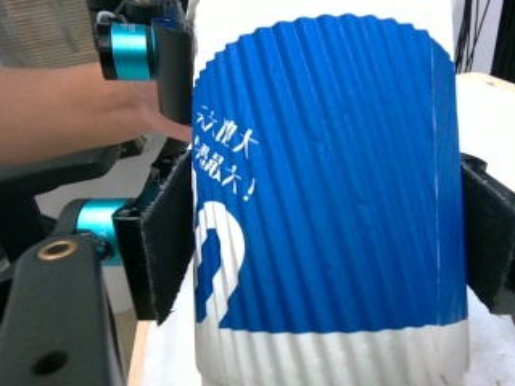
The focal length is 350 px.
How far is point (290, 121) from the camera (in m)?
0.069
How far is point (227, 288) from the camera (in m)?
0.070
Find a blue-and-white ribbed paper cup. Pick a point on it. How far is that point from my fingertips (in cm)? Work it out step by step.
Where the fingertips would meet: at (314, 212), depth ≈ 11.2 cm
Blue-and-white ribbed paper cup: at (330, 293), depth ≈ 6.7 cm
Ahead = object depth - fingertip depth = 6.7 - 11.2 = -4.5 cm
Right of the fingertips ≈ 0.0 cm
Down from the fingertips ≈ 1.3 cm
Straight-line distance = √(ahead² + right² + down²) = √((-4.5)² + 0.0² + 1.3²) = 4.7 cm
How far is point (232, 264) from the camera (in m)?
0.070
